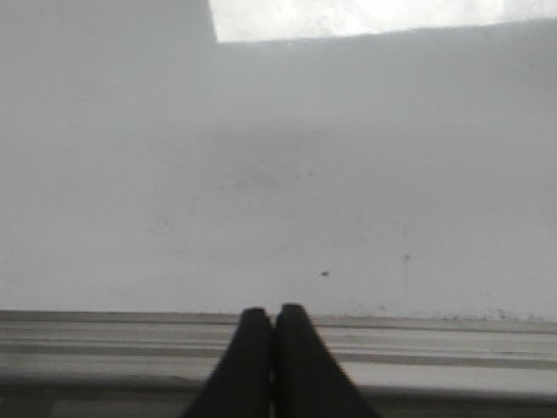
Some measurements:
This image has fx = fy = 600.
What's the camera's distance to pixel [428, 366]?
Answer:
179 millimetres
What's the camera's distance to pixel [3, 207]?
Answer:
195 millimetres
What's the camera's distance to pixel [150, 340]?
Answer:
187 millimetres
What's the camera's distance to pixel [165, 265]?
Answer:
186 millimetres
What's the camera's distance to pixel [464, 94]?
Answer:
191 millimetres
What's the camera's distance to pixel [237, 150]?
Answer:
193 millimetres
